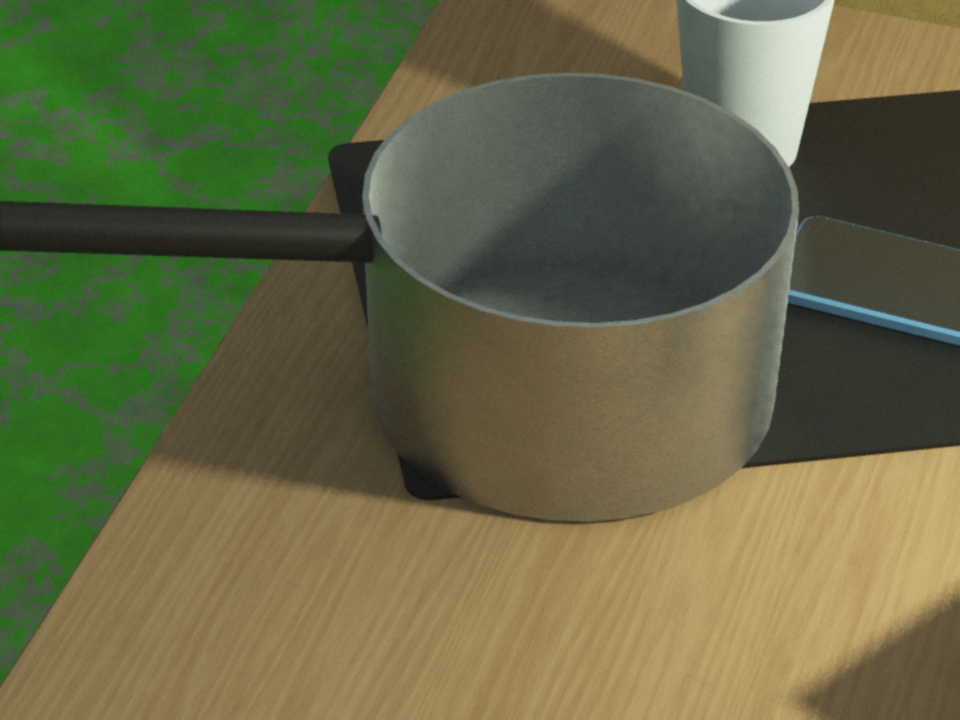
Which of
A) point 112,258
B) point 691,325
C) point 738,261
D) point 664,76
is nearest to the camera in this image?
point 691,325

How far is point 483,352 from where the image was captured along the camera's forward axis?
4.540 ft

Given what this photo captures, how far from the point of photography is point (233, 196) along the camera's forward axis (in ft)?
9.14

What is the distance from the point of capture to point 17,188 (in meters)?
2.79

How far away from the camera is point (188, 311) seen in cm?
265.3

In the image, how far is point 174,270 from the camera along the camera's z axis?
8.852 feet

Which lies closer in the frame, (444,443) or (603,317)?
(444,443)

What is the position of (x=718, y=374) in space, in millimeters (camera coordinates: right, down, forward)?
(107, 7, 1407)

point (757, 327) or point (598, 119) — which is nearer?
point (757, 327)

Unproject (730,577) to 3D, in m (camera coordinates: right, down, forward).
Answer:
(0.113, 0.098, 1.411)

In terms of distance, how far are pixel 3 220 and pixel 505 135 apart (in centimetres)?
27.6

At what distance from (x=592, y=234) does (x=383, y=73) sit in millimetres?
1396

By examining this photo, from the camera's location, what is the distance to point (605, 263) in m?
1.58

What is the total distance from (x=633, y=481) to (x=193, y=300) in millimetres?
1285

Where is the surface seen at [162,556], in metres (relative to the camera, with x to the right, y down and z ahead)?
(-0.143, 0.089, 1.417)

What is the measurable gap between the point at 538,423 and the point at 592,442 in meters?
0.03

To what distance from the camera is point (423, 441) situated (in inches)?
56.87

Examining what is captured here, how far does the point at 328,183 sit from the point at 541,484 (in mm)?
289

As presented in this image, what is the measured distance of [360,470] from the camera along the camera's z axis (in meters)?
1.47

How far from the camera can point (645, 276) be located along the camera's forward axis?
1575mm

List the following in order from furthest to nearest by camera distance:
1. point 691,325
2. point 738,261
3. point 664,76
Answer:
1. point 664,76
2. point 738,261
3. point 691,325

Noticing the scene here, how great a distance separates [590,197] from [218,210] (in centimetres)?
23.0

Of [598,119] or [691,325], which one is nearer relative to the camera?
[691,325]
